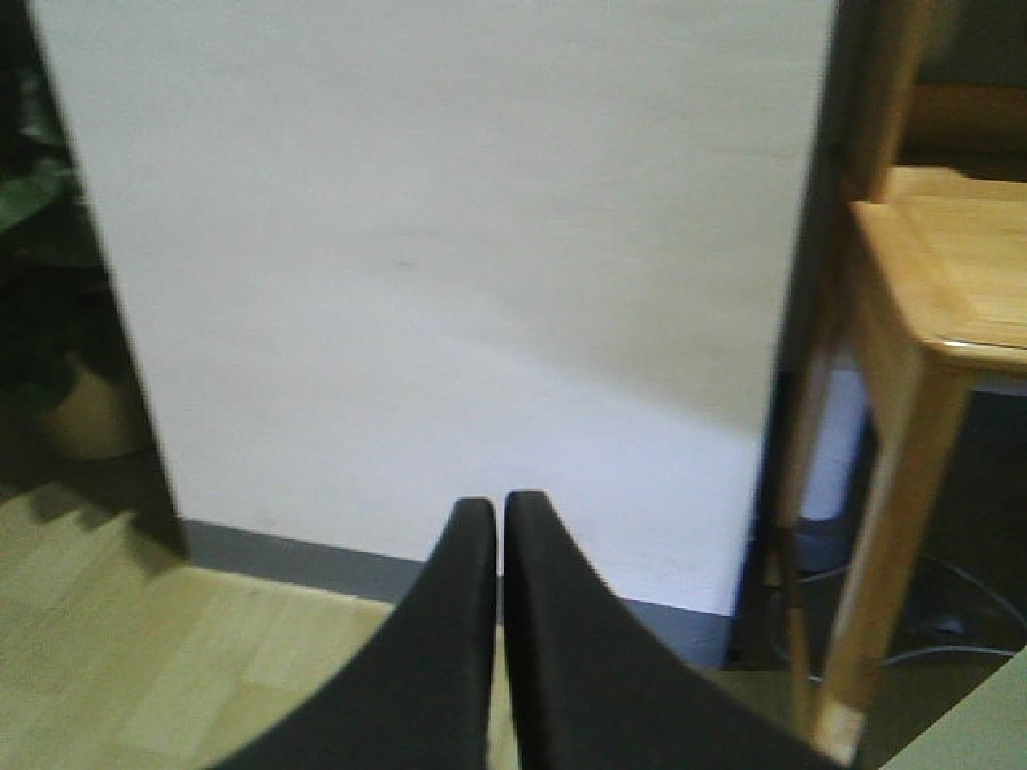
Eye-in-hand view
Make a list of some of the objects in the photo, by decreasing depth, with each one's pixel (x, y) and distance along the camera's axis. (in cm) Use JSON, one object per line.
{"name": "green potted plant", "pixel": [66, 363], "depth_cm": 140.9}
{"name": "white panel", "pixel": [377, 265], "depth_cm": 99.1}
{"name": "wooden stool", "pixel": [931, 302], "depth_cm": 62.9}

